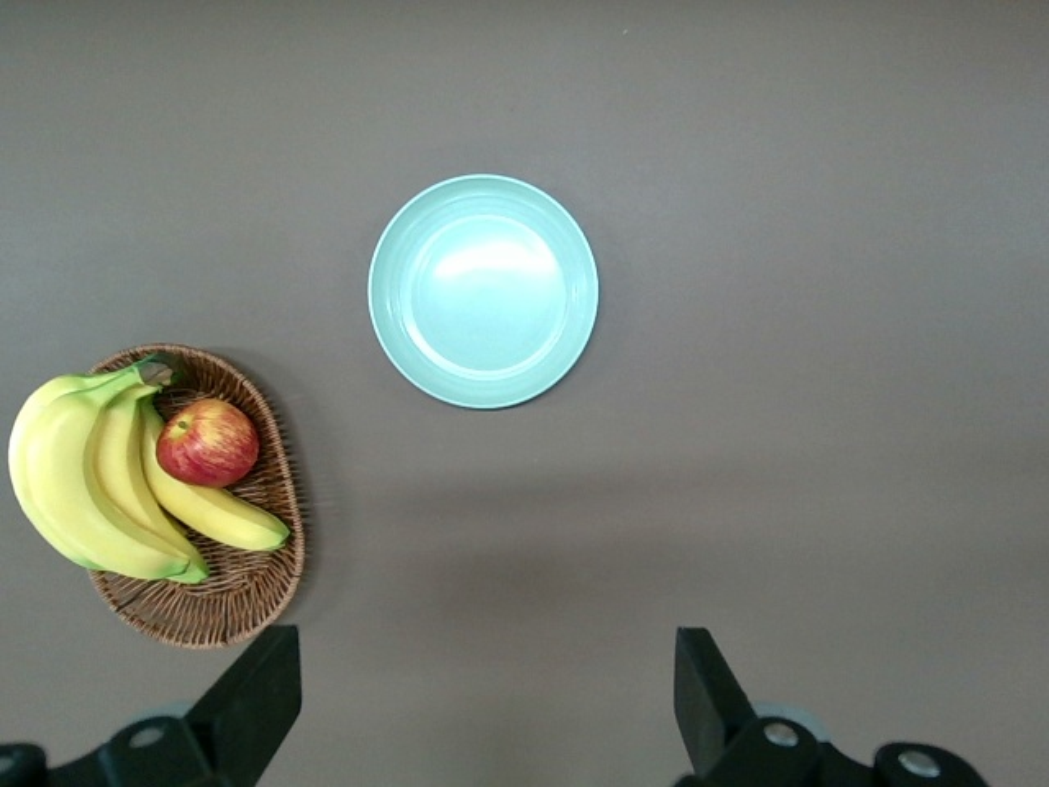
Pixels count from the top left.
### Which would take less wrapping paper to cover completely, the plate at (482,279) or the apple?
The apple

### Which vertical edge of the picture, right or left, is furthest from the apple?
Right

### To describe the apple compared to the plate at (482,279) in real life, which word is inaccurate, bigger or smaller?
Bigger

